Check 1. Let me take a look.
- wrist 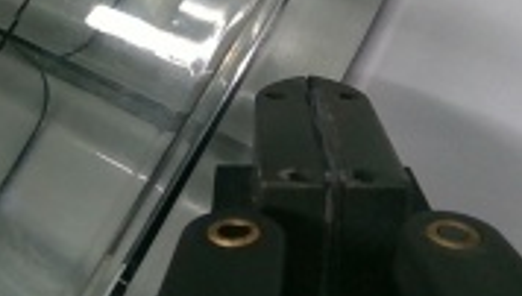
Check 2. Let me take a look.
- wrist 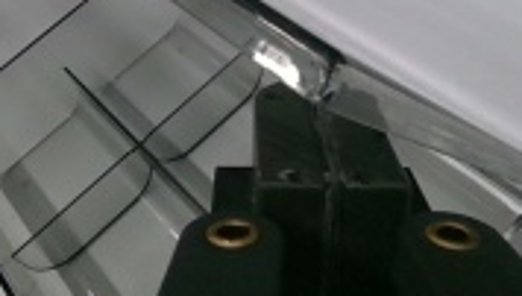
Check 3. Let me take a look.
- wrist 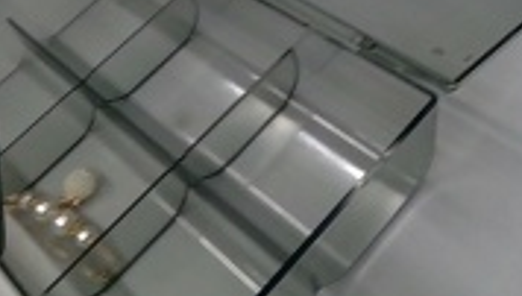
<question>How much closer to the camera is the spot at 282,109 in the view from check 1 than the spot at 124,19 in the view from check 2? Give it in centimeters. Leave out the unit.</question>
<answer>17.8</answer>
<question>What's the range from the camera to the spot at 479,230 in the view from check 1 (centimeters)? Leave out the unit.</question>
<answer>7.4</answer>
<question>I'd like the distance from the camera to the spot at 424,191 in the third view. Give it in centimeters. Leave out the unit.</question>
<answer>22.2</answer>
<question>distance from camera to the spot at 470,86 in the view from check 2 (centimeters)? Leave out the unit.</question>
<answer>24.3</answer>
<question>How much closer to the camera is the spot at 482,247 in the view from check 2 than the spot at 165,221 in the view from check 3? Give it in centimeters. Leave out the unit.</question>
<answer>16.5</answer>
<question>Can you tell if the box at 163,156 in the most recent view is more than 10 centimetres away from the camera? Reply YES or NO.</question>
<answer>YES</answer>
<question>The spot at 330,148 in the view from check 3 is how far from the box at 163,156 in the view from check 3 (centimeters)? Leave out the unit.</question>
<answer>6.5</answer>
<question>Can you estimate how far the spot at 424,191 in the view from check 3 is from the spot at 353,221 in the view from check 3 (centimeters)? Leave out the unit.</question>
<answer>4.4</answer>
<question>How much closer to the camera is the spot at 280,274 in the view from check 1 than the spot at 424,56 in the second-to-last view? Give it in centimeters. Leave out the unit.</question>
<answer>18.8</answer>
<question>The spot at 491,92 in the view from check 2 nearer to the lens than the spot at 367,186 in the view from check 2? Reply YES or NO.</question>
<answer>NO</answer>
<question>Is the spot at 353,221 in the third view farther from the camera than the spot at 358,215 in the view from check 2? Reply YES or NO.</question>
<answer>YES</answer>
